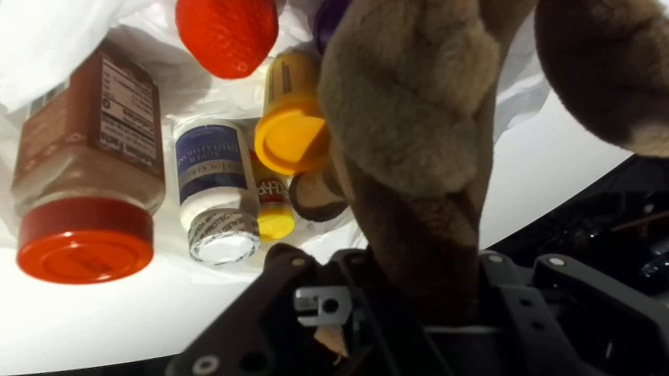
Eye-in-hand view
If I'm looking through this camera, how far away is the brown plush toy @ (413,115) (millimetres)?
The camera is 103 mm from the brown plush toy @ (413,115).
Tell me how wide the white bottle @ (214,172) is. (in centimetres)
Roughly 4.3 cm.
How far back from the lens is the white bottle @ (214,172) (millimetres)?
Maybe 218 mm.
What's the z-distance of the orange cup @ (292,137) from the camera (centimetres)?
19.9 cm.
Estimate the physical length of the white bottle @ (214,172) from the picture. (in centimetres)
Estimated 9.0 cm.
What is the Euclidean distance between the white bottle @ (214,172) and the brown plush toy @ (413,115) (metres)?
The distance is about 0.147 m.
